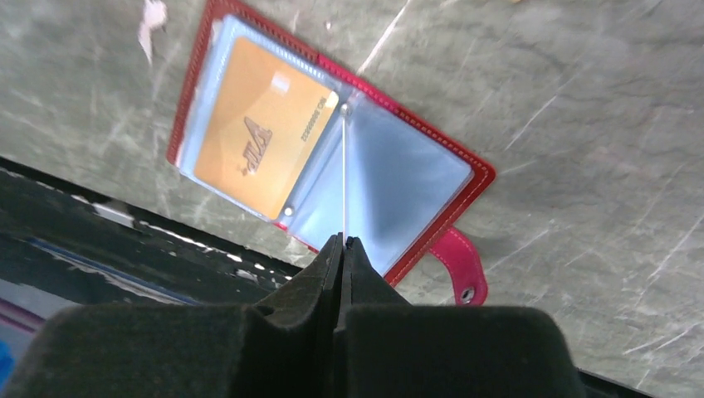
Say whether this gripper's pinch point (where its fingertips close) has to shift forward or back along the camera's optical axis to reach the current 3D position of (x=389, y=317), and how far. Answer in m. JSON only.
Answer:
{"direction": "back", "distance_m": 0.117}

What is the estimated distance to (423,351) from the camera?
30 millimetres

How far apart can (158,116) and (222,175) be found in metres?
0.053

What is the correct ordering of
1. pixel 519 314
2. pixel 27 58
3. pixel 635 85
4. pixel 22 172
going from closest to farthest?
pixel 519 314, pixel 635 85, pixel 27 58, pixel 22 172

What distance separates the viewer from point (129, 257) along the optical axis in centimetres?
27.2

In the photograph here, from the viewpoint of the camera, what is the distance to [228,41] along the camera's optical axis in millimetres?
165

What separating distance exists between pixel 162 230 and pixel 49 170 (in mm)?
89

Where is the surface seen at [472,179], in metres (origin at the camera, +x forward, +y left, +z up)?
(0.178, -0.056, 0.009)

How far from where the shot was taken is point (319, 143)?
18.1cm

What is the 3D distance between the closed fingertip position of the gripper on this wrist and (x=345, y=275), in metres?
0.050

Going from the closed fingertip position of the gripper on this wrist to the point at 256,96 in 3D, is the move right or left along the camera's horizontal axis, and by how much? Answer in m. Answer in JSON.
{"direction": "left", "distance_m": 0.044}

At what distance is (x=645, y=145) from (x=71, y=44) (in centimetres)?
29.5

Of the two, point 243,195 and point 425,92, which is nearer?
point 425,92

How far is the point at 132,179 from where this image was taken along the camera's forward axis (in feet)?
0.771

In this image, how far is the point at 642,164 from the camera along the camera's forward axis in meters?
0.162

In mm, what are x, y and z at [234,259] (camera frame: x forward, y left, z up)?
(247, 85, -43)

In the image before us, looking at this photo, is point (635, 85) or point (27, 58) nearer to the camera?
point (635, 85)

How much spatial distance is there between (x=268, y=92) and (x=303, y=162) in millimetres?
38

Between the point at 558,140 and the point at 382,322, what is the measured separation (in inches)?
6.49

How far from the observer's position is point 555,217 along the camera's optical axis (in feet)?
0.601

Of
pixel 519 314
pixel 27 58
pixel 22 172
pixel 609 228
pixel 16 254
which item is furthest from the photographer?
pixel 16 254

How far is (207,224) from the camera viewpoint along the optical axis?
0.239 metres

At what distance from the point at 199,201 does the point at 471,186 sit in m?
0.166

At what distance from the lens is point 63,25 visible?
0.192 metres

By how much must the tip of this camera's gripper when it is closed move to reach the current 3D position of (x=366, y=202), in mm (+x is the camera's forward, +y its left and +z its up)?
(46, -10, 16)

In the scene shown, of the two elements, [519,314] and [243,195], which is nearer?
[519,314]

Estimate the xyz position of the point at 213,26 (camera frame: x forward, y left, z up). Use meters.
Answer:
(0.168, 0.068, 0.081)
